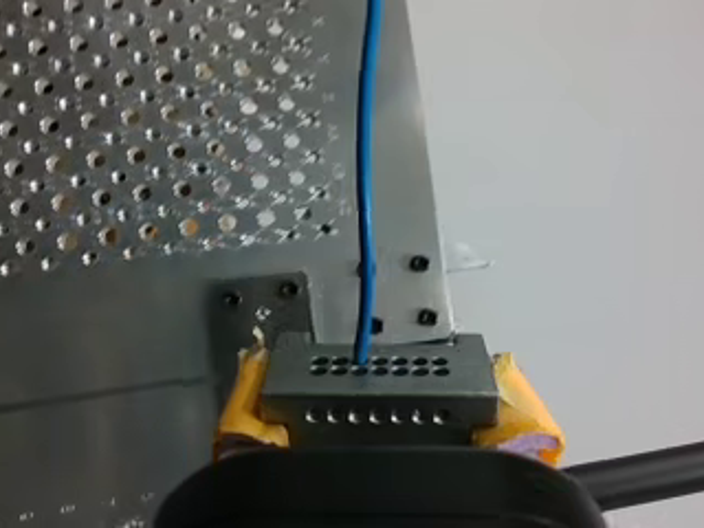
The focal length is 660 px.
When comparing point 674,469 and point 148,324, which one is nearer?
point 148,324

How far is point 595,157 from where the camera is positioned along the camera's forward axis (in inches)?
15.45

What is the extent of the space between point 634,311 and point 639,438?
0.079 meters

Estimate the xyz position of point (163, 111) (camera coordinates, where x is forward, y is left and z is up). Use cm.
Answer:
(35.0, 9.7, 7.9)

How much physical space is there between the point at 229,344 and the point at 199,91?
13.3 centimetres

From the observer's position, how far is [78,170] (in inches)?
13.54

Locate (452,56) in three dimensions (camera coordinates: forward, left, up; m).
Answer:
(0.384, -0.058, 0.119)

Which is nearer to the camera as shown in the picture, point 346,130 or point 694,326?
point 346,130

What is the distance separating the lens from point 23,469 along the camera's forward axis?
1.100 ft

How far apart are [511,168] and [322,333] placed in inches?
5.87

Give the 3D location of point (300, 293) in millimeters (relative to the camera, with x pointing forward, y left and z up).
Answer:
(347, 27, -16)

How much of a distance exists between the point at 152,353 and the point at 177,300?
3.0 cm

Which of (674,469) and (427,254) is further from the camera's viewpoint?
(674,469)

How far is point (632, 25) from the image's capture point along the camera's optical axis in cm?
38.9

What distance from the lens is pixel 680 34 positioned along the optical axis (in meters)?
0.392

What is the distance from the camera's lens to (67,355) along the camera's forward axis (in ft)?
1.114

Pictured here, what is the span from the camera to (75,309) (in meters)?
0.341

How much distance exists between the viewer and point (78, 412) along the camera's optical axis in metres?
0.339

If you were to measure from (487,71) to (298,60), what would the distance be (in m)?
0.110

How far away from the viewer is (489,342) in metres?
0.392

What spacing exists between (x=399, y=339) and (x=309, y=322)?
0.050 metres
